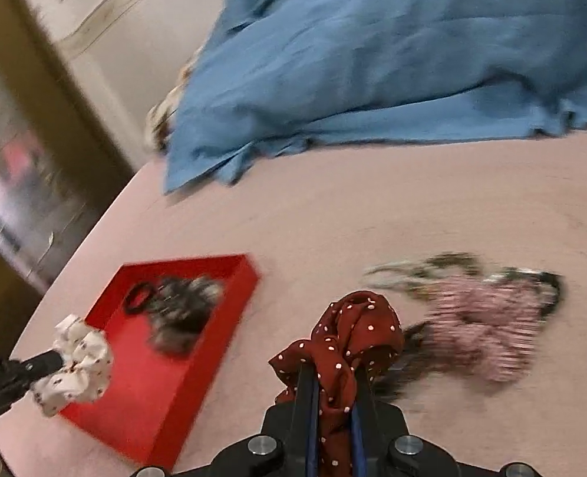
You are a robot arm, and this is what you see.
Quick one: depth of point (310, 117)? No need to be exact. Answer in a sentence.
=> It's about 59 cm away.
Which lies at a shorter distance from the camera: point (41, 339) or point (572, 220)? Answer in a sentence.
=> Pretty sure it's point (572, 220).
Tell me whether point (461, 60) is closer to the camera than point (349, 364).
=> Nope.
